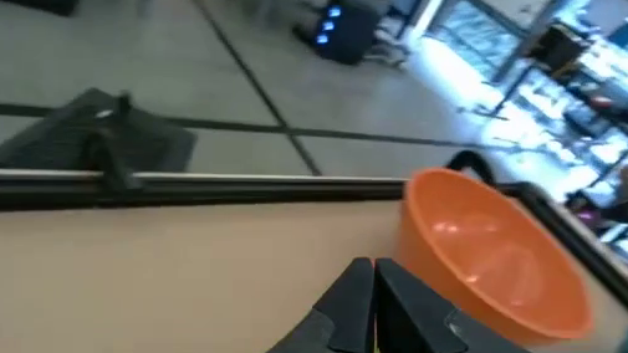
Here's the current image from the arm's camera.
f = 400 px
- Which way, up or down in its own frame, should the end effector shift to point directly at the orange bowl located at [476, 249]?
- down
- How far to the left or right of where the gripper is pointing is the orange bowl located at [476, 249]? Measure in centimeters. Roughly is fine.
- 15 cm right
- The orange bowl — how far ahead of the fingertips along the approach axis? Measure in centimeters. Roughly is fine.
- 31 cm
